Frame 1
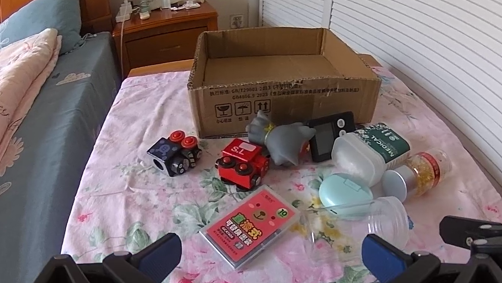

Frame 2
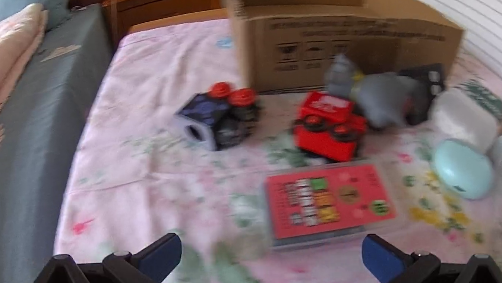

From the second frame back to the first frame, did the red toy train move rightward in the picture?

no

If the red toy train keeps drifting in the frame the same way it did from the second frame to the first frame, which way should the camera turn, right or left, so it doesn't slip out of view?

left

